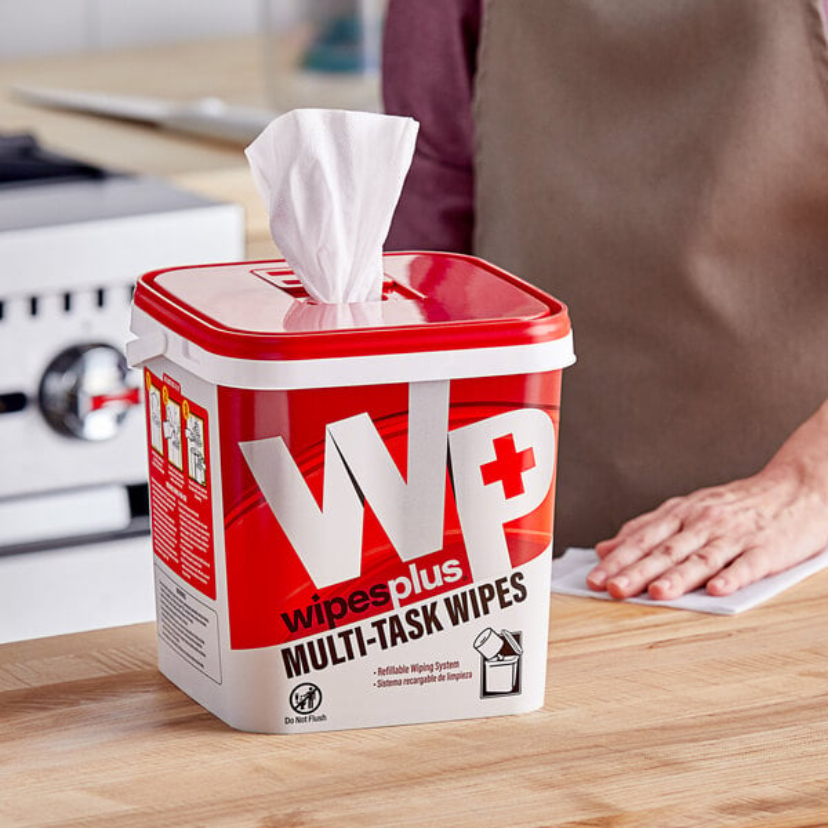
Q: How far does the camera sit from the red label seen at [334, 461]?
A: approx. 104.6 cm
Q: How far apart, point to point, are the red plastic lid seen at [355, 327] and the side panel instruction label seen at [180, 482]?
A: approx. 11.5 cm
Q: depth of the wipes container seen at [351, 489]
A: approx. 104.9 cm
